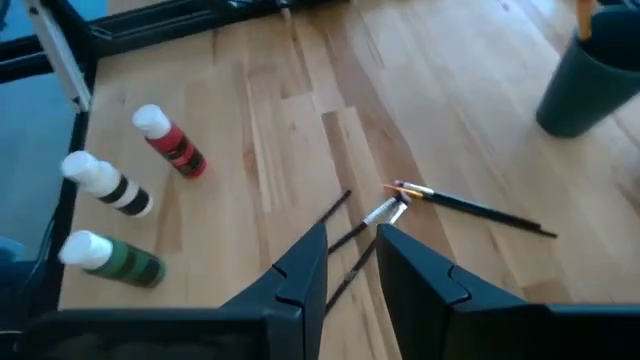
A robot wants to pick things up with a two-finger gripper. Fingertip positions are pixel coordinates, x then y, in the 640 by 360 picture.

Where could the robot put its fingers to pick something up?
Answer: [[80, 202], [120, 157]]

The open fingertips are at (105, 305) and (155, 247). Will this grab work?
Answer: No

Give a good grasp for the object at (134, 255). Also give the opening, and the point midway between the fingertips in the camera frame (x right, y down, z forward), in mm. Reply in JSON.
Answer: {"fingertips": [[88, 288], [123, 227]], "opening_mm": 54, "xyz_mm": [-188, 66, 274]}

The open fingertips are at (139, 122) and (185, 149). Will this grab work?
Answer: Yes

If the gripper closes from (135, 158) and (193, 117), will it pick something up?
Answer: Yes

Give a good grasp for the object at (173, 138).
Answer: [[138, 144], [188, 127]]

